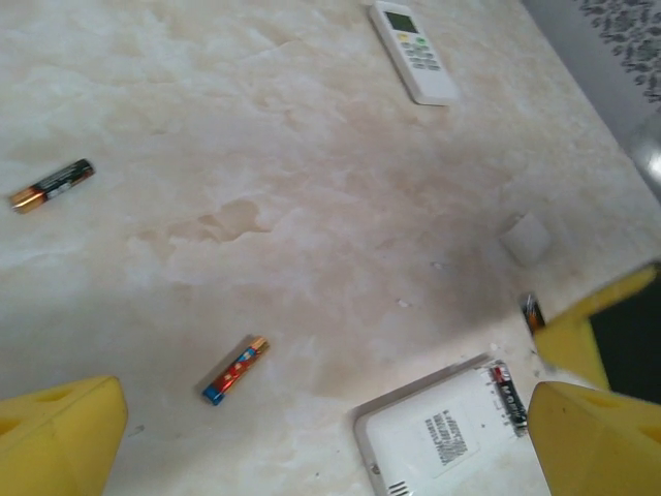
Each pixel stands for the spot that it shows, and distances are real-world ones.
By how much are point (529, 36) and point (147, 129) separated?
0.604 m

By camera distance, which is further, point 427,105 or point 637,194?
point 637,194

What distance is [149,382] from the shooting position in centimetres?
19.8

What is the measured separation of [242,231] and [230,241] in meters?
0.010

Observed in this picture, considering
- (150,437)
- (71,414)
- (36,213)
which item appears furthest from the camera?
(36,213)

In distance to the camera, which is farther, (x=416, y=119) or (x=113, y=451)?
(x=416, y=119)

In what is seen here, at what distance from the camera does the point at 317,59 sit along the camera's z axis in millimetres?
365

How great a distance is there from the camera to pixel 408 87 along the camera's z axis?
15.84 inches

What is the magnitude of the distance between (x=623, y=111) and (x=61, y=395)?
2.597 feet

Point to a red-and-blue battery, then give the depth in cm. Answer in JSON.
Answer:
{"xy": [234, 369], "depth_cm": 21.0}

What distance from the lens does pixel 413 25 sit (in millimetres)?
436

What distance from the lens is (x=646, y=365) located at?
0.168 metres

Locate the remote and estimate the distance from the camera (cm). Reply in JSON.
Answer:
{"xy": [415, 54], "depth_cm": 41.1}

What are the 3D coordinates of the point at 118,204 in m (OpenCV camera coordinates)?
(-0.117, -0.027, 0.231)

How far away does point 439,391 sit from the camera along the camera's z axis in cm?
24.9

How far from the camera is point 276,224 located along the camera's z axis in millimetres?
270

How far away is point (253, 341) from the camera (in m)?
0.224

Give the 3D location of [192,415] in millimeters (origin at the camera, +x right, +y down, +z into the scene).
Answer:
(-65, 81, 200)

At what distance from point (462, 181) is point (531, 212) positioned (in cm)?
8.7
